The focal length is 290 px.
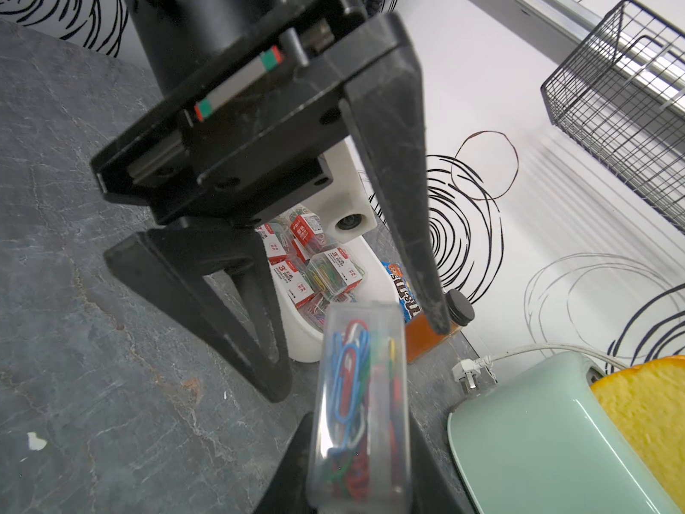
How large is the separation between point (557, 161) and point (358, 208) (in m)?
0.45

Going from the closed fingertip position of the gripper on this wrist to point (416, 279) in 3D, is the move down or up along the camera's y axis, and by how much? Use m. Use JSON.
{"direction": "up", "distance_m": 0.044}

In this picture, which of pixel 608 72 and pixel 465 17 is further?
pixel 465 17

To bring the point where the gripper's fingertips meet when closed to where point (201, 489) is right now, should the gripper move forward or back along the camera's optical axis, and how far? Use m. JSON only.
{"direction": "forward", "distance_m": 0.103}

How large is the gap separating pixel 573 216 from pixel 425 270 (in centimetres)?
50.0

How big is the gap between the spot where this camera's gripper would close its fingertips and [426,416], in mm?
300

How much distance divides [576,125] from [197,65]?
51.9cm

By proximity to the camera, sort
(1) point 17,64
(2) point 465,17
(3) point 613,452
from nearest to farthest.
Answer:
1. (3) point 613,452
2. (1) point 17,64
3. (2) point 465,17

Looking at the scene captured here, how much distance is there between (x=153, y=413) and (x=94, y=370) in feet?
0.16

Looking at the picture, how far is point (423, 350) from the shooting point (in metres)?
0.36

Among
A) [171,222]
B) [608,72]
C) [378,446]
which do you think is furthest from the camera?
[608,72]

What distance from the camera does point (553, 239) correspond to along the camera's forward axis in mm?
461

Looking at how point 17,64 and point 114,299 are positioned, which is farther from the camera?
point 17,64

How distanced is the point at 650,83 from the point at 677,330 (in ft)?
1.02

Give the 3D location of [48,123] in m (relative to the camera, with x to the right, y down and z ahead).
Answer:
(-0.301, -0.128, 0.309)

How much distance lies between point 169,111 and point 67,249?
23.9cm

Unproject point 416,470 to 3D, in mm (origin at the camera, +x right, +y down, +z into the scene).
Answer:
(16, 43, 62)

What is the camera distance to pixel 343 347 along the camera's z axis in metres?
0.08

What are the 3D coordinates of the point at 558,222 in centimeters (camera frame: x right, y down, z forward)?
(35.7, -5.4, 45.4)

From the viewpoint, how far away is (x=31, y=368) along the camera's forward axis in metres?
0.19

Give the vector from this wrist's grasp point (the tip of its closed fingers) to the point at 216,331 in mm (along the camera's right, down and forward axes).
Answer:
(-50, -26, 9)

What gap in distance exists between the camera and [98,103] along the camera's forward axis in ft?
1.20

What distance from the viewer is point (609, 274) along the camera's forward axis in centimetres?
41.7

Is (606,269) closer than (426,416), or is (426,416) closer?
(426,416)

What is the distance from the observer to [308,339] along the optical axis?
25.4 centimetres

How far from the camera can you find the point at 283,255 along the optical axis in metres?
0.34

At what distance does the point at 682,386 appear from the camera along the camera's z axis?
0.672 ft
